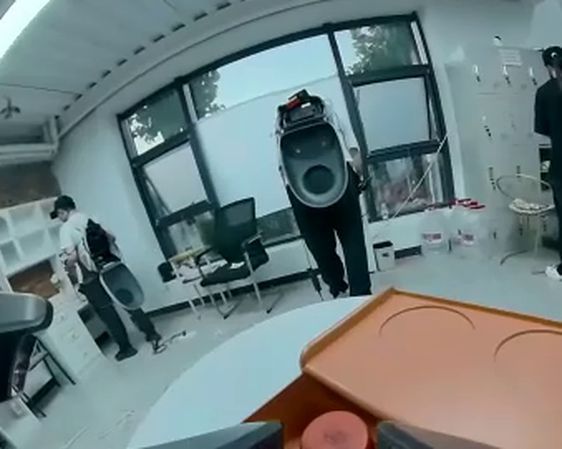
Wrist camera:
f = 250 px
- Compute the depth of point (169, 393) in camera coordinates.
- 12.5 in
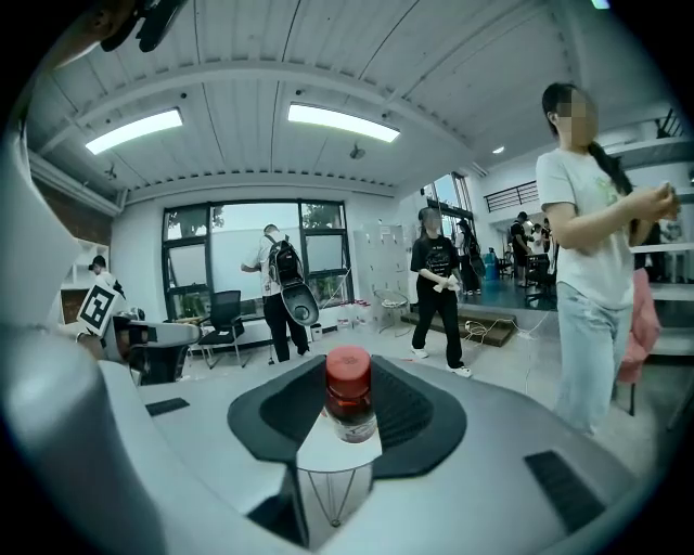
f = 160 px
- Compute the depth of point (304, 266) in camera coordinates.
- 123.7 in
